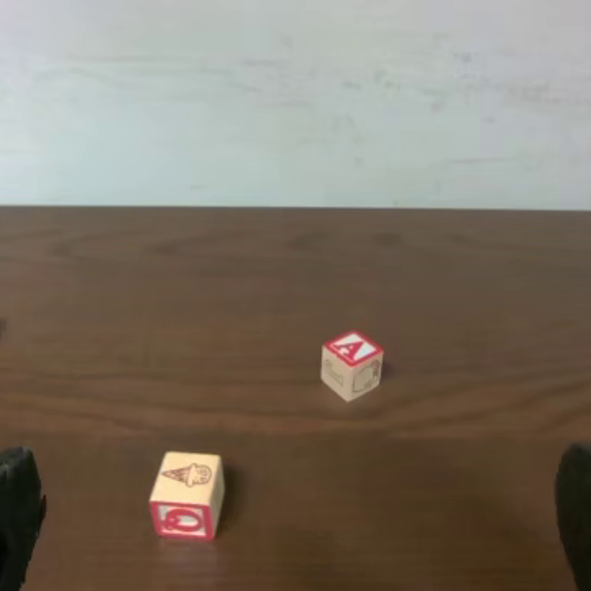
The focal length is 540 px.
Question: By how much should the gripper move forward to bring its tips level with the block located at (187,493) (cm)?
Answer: about 12.1 cm

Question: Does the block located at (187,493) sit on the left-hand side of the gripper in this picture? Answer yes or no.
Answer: yes

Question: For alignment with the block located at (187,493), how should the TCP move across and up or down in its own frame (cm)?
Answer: left 5.0 cm, down 12.3 cm

